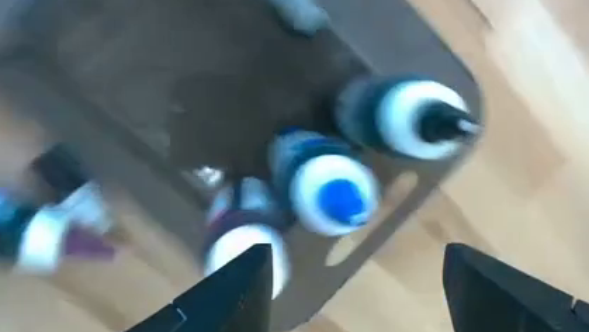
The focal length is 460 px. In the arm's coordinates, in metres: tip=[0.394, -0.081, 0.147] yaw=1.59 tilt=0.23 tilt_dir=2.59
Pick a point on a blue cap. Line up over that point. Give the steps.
Blue cap: at (331, 194)
Spot straight below the gripper: (332, 210)
Error right in the image ≈ -0.001 m
Error up in the image ≈ 0.006 m
Image right, in the arm's axes = (cos(yaw), sin(yaw)) = (cos(1.59), sin(1.59)) = (-0.019, 1.000)
Image up, in the arm's axes = (-sin(yaw), cos(yaw)) = (-1.000, -0.019)
Move = error right × image right + error up × image up = -0.001 × (-0.019, 1.000) + 0.006 × (-1.000, -0.019) = (-0.006, -0.001) m
Target = tip + move = (0.394, -0.081) + (-0.006, -0.001) = (0.388, -0.082) m
Distance to move = √((-0.006)² + (-0.001)²) = 0.006 m
Lined up before the move (within 0.02 m)? 0.006 < 0.02, so yes
